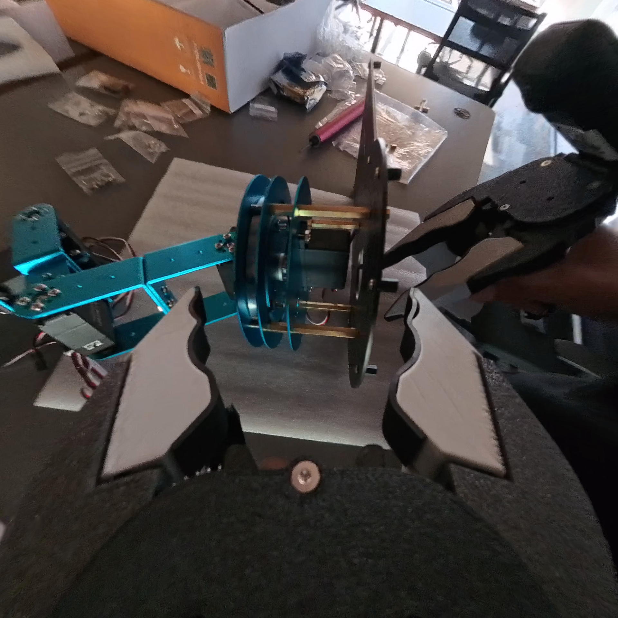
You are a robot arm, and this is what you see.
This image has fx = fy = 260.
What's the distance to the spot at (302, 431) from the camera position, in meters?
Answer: 0.203 m from the camera.
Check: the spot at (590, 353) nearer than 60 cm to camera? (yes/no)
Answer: No
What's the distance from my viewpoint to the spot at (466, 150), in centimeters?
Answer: I'd say 43.9 cm.
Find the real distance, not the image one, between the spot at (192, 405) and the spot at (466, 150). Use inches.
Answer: It comes to 22.0 in.
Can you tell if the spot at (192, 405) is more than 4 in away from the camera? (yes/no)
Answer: No
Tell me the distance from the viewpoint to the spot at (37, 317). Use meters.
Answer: 0.142 m or so.
